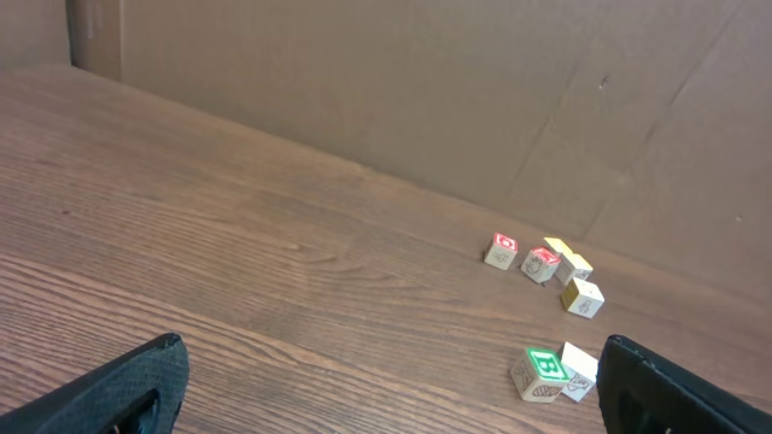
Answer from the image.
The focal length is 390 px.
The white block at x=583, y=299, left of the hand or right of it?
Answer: The white block at x=583, y=299? right.
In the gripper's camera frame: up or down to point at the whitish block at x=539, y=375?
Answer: Should be down.
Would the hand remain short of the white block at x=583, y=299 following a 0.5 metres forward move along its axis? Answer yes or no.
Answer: No
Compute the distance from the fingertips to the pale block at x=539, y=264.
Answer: 0.424 metres, roughly.
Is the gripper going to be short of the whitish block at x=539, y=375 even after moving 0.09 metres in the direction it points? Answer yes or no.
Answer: Yes
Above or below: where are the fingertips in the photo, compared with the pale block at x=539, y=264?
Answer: In the photo, the fingertips are below the pale block at x=539, y=264.
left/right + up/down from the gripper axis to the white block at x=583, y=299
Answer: Go 0.219 metres right and 0.203 metres down.
